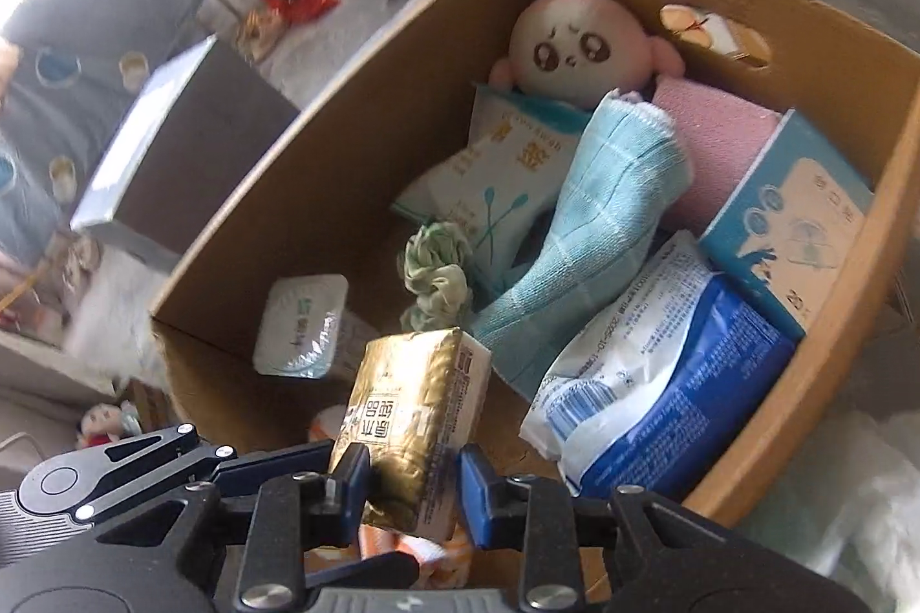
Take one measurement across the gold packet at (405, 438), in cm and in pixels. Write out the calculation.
Physical span ≈ 5.8 cm
Opposite edges: (385, 527), (429, 332)
Span in pixels = sqrt((429 - 385)^2 + (527 - 332)^2) = 200 px
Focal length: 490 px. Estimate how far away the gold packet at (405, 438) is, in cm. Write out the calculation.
Distance = focal length * physical span / span in pixels = 490 * 5.8 / 200 = 14.2 cm
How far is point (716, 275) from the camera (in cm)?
20.5
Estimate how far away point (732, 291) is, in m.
0.198
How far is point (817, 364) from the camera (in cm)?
12.2
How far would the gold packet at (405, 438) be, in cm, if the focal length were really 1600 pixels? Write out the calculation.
Distance = focal length * physical span / span in pixels = 1600 * 5.8 / 200 = 46.4 cm
